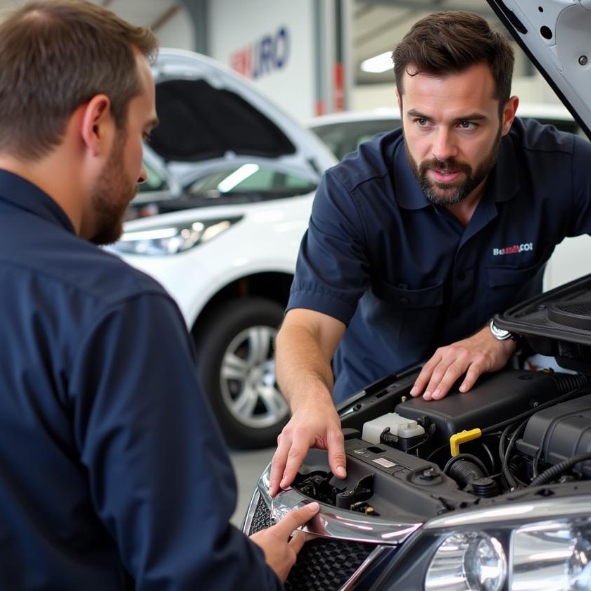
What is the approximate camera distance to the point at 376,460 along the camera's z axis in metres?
1.41

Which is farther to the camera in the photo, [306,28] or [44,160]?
[306,28]

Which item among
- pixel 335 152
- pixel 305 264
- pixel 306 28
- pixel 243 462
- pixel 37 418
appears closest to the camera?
pixel 37 418

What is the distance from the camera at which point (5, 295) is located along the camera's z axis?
2.90 ft

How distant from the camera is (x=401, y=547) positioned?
117cm

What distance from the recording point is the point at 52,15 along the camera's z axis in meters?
0.97

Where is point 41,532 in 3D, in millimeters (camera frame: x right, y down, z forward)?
(-264, 246, 897)

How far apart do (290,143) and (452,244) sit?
2162mm

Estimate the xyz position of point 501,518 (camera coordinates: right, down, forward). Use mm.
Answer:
(260, 281, 1094)

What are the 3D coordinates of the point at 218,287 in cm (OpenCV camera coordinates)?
(-32, -3, 356)

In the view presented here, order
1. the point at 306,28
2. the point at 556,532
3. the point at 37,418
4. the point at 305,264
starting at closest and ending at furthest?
the point at 37,418
the point at 556,532
the point at 305,264
the point at 306,28

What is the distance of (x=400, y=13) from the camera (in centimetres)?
1299

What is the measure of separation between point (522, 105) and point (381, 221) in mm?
2911

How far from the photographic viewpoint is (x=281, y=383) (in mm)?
1745

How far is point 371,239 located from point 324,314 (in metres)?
0.21

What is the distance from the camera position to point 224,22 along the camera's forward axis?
10.0 m

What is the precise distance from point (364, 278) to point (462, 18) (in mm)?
583

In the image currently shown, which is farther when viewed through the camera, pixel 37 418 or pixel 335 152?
pixel 335 152

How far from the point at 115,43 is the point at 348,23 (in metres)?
7.07

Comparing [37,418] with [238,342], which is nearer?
[37,418]

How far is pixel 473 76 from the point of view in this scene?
1756 mm

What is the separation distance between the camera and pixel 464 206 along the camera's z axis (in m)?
2.01

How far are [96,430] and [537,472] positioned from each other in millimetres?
782
